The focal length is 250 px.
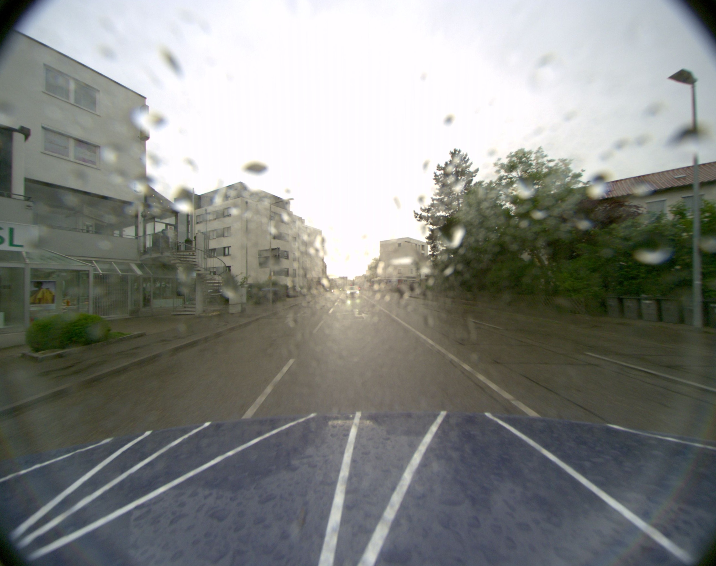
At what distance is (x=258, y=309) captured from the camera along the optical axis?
55.0 ft

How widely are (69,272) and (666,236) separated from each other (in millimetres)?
21299

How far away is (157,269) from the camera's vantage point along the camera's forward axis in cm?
1520

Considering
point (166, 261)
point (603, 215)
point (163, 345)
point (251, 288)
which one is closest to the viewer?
point (163, 345)

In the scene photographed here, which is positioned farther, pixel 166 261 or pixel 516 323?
pixel 166 261

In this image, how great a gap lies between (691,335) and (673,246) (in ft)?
12.2

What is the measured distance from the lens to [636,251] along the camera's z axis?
1098 centimetres

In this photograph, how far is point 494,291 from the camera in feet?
62.5

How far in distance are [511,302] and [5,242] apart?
885 inches

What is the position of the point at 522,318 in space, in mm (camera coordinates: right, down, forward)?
(8120, 1618, 12520)

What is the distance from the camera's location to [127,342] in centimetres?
727

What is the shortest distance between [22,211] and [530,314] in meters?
21.1

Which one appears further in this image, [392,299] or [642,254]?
[392,299]

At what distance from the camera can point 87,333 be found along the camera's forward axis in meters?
6.13

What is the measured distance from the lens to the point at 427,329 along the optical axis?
355 inches

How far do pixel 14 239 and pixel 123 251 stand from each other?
7.57 meters

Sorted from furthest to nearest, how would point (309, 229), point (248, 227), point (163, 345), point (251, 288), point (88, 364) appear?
point (309, 229) > point (248, 227) > point (251, 288) > point (163, 345) > point (88, 364)

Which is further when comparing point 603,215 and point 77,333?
point 603,215

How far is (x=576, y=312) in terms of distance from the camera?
11.9 metres

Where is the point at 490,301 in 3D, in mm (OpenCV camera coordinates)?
(10048, 1167, 19300)

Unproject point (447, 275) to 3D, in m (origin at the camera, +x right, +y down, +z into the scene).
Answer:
(9.78, -1.18, 27.77)

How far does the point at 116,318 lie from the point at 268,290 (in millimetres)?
8936

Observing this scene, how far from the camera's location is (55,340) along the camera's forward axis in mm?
5710
